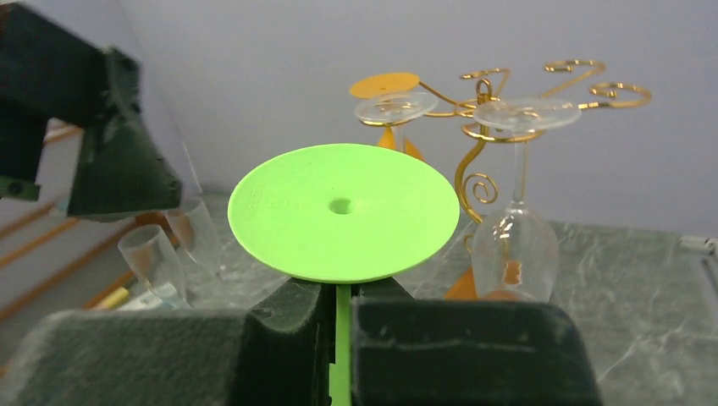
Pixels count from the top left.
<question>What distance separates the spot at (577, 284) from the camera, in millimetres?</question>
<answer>554 millimeters</answer>
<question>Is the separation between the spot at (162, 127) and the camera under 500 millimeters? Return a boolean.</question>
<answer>False</answer>
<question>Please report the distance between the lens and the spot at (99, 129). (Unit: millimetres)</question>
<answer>191 millimeters</answer>
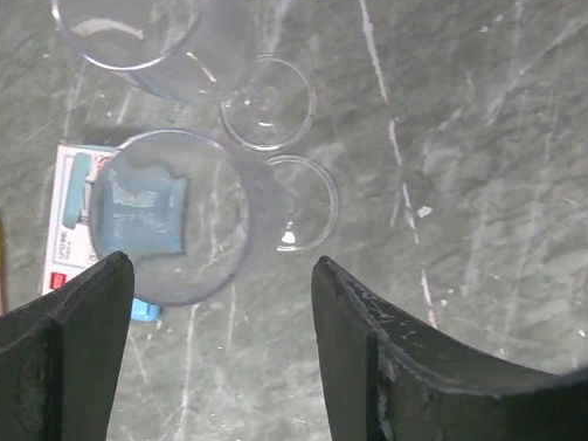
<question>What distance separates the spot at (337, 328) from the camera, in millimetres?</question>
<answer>111 millimeters</answer>
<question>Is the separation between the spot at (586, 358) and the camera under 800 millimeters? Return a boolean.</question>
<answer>True</answer>
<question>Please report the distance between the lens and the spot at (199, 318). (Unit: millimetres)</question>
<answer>369 millimeters</answer>
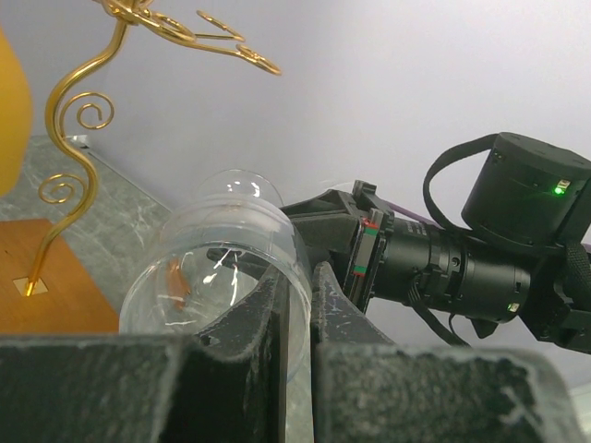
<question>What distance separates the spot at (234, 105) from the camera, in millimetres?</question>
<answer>682 millimeters</answer>
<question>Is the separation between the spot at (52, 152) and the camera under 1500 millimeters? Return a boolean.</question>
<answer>True</answer>
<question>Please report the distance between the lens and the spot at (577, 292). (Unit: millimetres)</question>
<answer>248 millimeters</answer>
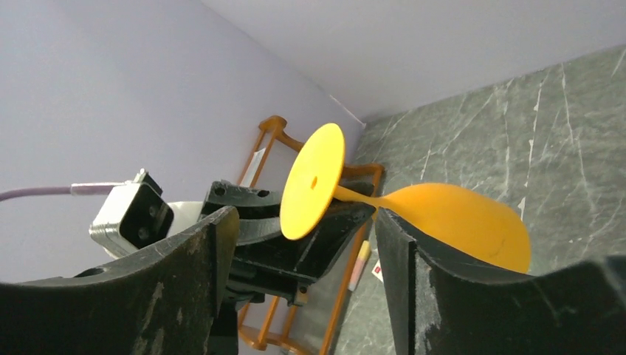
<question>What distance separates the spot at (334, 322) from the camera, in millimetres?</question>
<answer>718 millimeters</answer>
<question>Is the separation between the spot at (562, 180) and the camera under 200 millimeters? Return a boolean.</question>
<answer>False</answer>
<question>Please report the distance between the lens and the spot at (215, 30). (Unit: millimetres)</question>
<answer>804 millimeters</answer>
